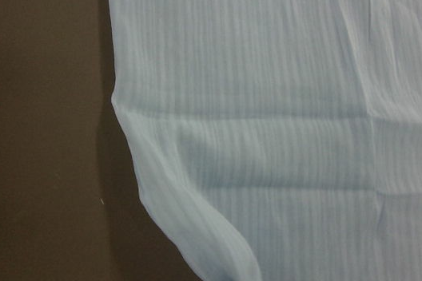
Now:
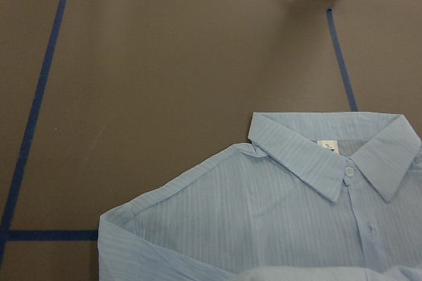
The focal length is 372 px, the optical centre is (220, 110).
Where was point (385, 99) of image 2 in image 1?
out of view
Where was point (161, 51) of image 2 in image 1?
out of view
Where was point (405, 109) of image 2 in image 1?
out of view
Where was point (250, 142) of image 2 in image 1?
out of view
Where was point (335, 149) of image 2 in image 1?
out of view
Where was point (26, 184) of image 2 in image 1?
out of view
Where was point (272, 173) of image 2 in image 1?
out of view
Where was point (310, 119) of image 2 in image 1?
out of view
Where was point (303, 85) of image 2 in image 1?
out of view
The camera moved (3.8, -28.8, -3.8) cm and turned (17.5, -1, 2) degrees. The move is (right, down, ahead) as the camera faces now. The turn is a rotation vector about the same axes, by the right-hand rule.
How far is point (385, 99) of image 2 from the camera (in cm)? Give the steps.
Match in image 1: out of view, so can't triangulate
Depth ≈ 51.2 cm
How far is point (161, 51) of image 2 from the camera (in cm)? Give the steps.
Match in image 1: out of view, so can't triangulate
Depth ≈ 50.2 cm
